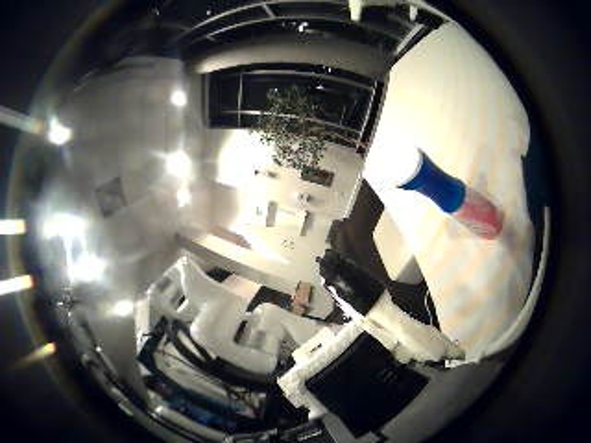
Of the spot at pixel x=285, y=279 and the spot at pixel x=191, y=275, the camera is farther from the spot at pixel x=285, y=279.
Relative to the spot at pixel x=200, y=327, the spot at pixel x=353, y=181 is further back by 2.83 m.
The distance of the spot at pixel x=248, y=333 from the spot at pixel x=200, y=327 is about 0.11 m.
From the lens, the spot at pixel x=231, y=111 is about 2.90 m away.
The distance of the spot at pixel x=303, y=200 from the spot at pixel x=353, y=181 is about 1.27 m.
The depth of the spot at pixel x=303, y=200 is 3.49 m.
